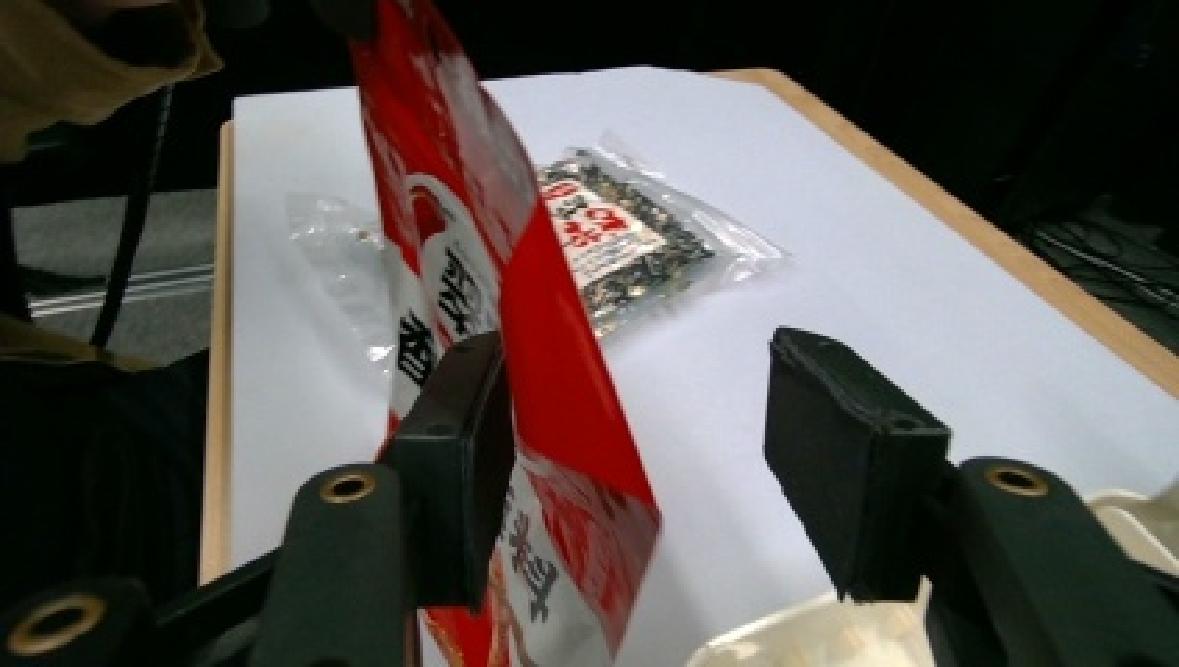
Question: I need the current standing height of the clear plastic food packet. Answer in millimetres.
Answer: 16 millimetres

